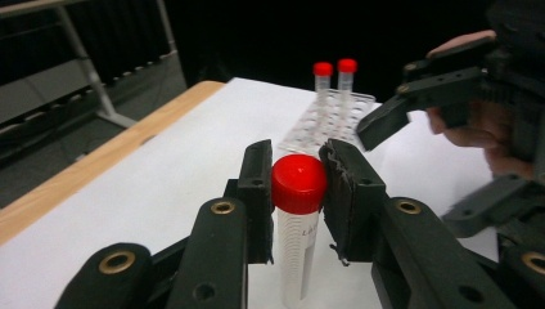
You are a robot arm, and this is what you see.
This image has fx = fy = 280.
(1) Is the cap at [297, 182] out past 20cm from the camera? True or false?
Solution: false
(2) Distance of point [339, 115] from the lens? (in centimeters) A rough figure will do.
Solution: About 37cm from the camera.
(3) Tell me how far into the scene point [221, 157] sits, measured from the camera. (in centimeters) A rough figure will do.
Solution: Depth: 43cm.
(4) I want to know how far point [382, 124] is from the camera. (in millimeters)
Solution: Roughly 201mm.
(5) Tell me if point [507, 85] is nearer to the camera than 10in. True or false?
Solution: true
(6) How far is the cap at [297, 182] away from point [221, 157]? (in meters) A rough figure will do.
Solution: Roughly 0.35m in a straight line.
